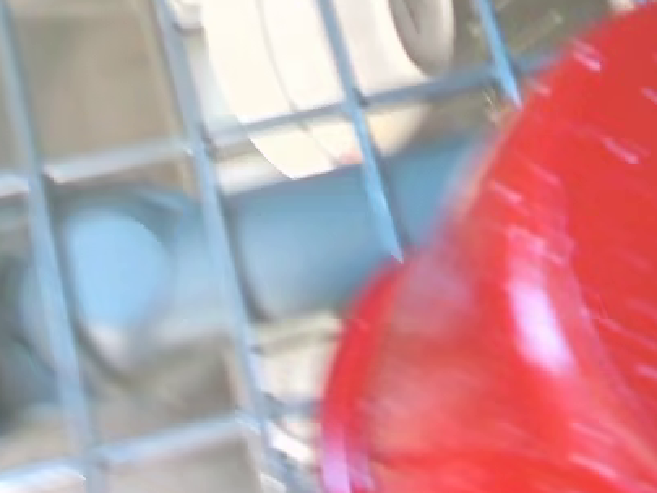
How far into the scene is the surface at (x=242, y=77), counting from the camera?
17 inches.
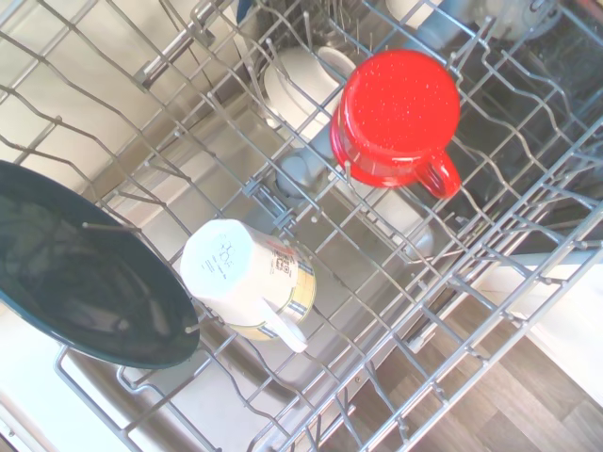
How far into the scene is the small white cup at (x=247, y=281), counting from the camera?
15 inches.
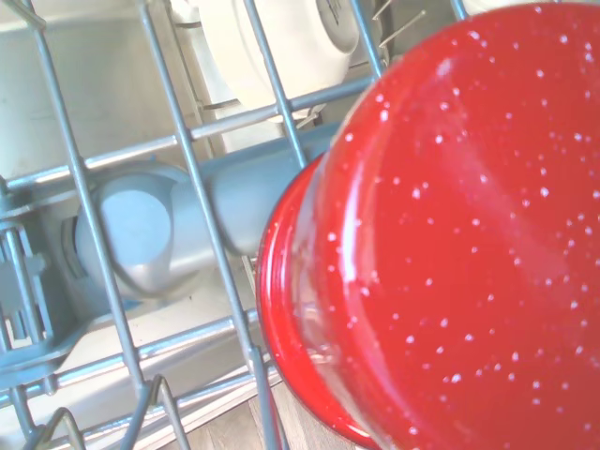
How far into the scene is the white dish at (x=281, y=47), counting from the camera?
15 inches.
